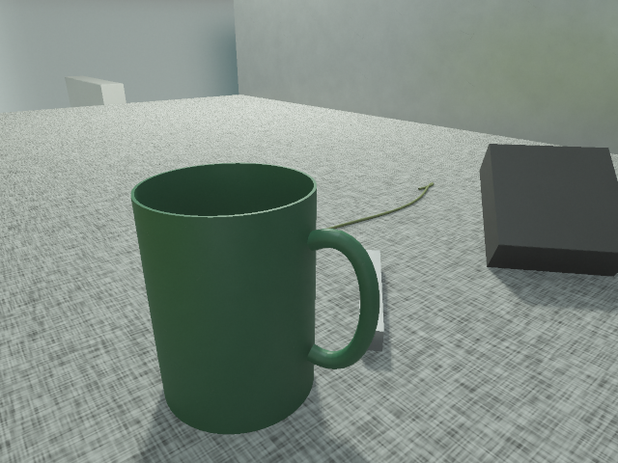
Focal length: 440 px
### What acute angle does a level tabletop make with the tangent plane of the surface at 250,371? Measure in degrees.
89 deg

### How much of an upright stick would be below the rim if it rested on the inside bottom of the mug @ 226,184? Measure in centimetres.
11.8 centimeters

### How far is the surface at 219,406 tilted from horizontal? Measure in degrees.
89 deg

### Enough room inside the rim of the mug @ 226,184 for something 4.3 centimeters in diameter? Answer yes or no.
yes

